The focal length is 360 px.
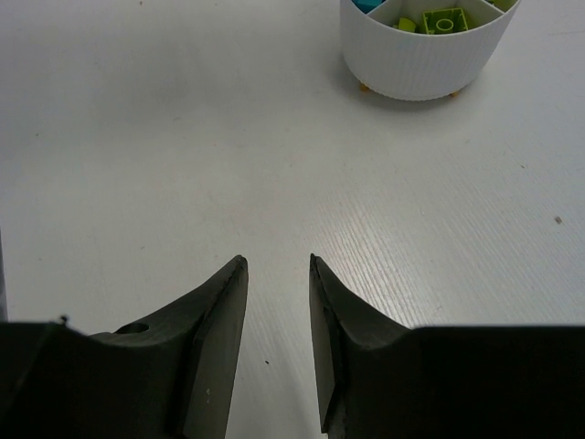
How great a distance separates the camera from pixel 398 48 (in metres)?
0.286

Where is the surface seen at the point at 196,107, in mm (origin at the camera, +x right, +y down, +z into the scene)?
(-104, -127, 384)

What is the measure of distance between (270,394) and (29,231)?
0.928 feet

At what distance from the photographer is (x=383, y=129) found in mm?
350

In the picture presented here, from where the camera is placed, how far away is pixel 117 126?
1.267 feet

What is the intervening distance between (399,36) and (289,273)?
0.209m

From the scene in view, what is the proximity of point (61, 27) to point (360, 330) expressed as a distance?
22.14 inches

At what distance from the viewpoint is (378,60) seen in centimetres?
30.8

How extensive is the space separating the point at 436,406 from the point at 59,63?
1.778 ft

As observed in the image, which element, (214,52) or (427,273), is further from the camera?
(214,52)

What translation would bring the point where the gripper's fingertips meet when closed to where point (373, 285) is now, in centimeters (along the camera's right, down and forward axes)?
(7.3, 3.4, 14.7)

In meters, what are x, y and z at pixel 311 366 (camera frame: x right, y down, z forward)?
(0.015, 0.110, 0.279)

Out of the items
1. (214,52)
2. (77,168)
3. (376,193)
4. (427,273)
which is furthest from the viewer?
(214,52)

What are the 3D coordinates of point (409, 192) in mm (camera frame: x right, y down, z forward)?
(105, -30, 323)

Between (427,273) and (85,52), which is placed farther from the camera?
(85,52)

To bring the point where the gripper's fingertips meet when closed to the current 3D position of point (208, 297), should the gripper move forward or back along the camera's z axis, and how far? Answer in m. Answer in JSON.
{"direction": "back", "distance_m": 0.050}

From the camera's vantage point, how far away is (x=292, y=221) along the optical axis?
0.325 m

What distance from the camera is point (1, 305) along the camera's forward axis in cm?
32.5

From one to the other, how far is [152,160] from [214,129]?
7.1 centimetres

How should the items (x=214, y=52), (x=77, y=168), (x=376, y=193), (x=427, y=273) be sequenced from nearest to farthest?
(x=427, y=273) → (x=376, y=193) → (x=77, y=168) → (x=214, y=52)

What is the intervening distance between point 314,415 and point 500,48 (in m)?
0.398

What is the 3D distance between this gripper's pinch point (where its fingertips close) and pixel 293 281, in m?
0.159

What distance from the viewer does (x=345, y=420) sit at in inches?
2.79

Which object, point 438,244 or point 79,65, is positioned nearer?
point 438,244

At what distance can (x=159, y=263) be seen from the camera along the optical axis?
1.062 feet

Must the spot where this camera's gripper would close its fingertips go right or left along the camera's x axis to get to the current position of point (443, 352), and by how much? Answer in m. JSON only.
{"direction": "right", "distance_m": 0.020}

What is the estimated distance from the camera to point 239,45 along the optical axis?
1.349 ft
